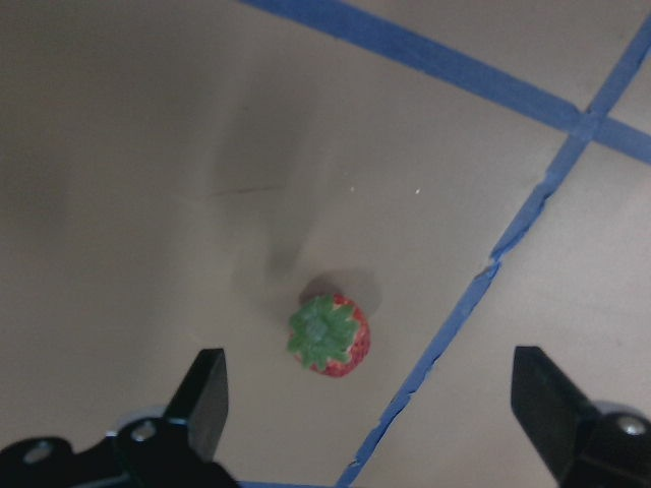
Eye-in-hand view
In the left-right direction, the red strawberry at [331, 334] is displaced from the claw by 1.3 cm left.
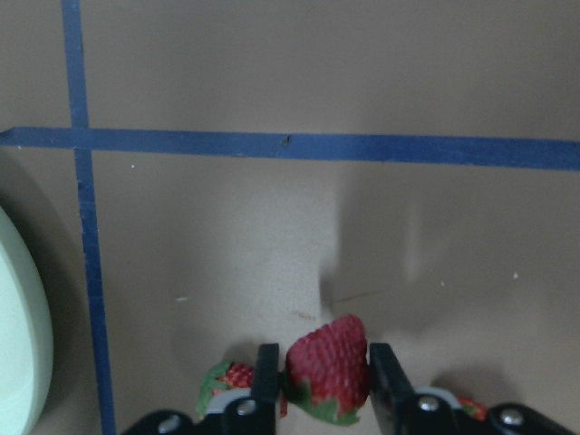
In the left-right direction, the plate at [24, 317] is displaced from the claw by 13.3 cm left.
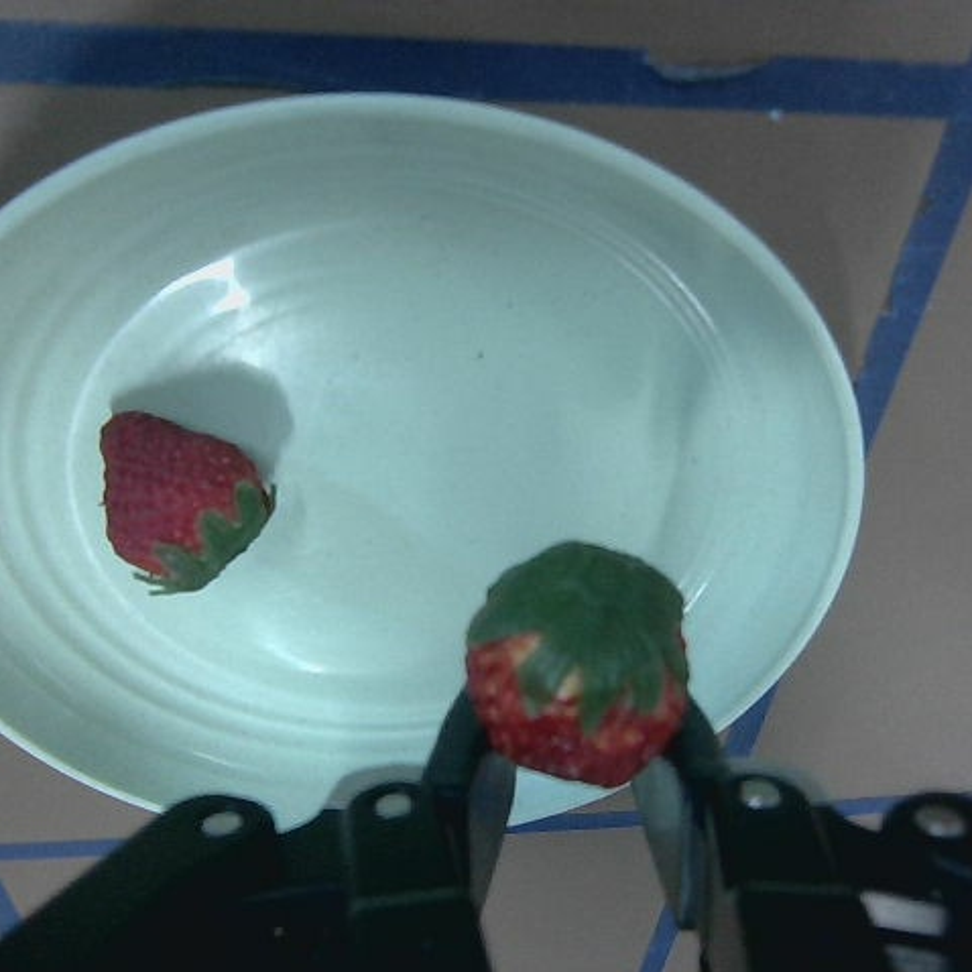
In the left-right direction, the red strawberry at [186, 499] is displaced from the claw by 7.0 cm left.
